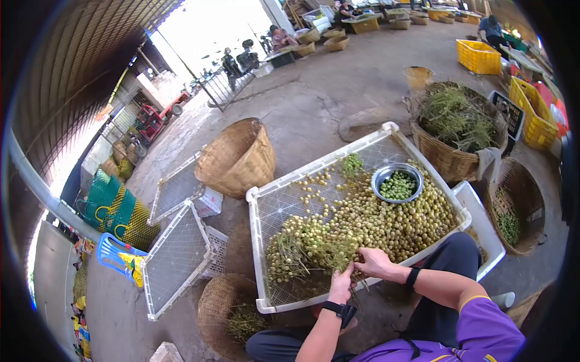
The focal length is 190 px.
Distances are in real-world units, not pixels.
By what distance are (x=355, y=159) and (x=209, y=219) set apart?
136.3 centimetres

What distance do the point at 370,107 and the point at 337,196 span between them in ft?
3.547

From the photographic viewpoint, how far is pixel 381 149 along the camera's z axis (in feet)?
2.567

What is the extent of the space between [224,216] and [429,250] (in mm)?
1506

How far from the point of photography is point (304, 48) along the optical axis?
9.259 feet

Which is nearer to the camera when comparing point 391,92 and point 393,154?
point 393,154

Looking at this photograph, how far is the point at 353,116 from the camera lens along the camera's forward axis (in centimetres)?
141.7

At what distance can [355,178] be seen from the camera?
0.753m

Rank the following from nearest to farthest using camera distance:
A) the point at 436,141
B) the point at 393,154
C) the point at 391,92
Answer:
the point at 436,141 → the point at 393,154 → the point at 391,92

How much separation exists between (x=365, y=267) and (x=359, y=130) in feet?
3.678

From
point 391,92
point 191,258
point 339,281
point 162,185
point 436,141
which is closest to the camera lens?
point 339,281

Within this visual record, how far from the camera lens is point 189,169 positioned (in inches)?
64.64

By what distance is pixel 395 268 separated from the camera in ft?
1.174

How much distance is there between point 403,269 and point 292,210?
0.547 meters

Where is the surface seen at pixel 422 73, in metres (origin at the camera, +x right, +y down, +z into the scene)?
(1.120, -0.896, 1.081)

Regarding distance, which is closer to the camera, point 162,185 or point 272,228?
point 272,228

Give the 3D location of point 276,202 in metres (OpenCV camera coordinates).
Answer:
(-0.069, 0.112, 0.882)

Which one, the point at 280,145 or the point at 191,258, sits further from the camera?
the point at 280,145

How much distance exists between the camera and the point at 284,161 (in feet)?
4.981

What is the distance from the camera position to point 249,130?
4.929ft

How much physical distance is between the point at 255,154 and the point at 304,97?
4.520 ft

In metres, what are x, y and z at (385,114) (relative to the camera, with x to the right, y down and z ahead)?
(0.762, -0.523, 1.286)

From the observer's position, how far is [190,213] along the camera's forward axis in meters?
1.202
